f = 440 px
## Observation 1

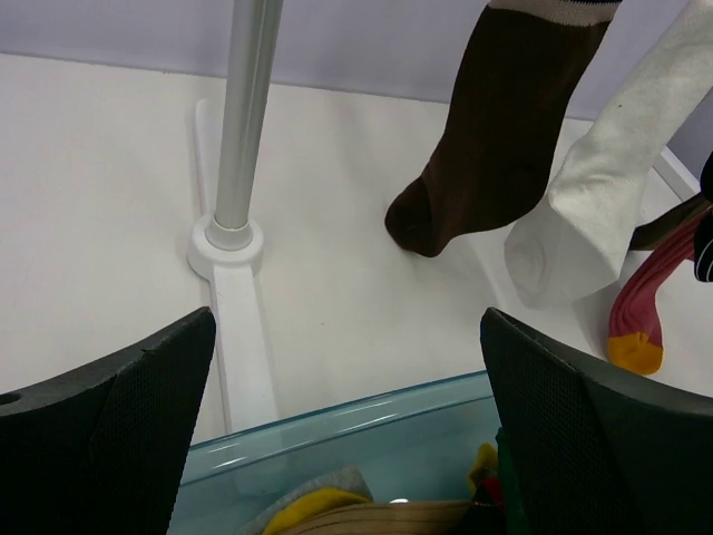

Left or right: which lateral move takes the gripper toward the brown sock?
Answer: right
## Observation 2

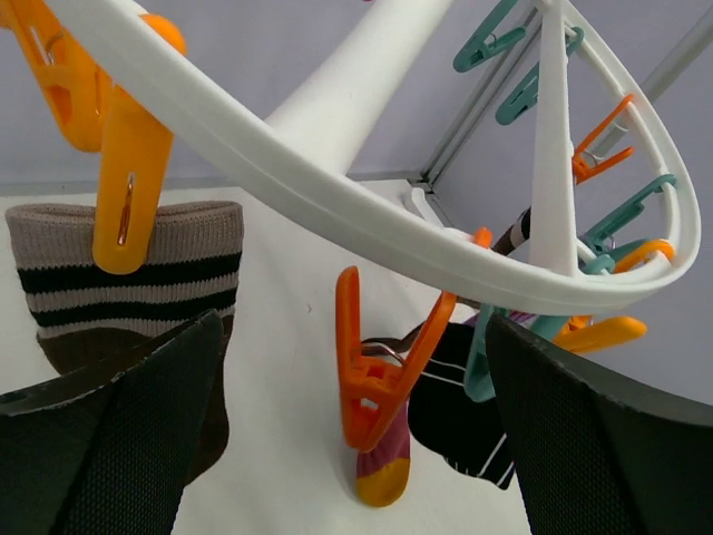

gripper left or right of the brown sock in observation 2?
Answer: right
